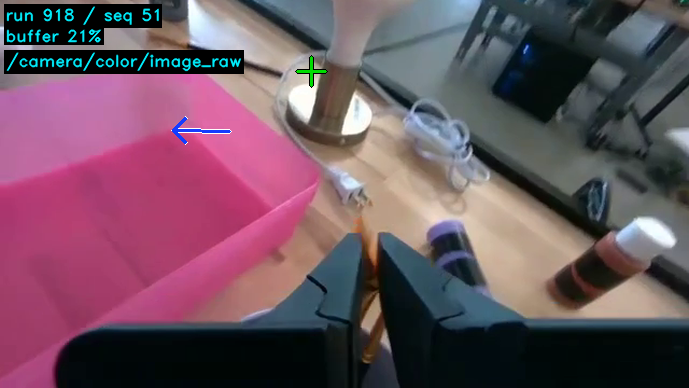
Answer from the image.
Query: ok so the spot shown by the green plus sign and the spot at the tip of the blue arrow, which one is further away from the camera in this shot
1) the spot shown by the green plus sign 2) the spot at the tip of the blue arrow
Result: 1
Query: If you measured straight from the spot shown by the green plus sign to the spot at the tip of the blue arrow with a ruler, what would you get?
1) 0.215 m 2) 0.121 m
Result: 1
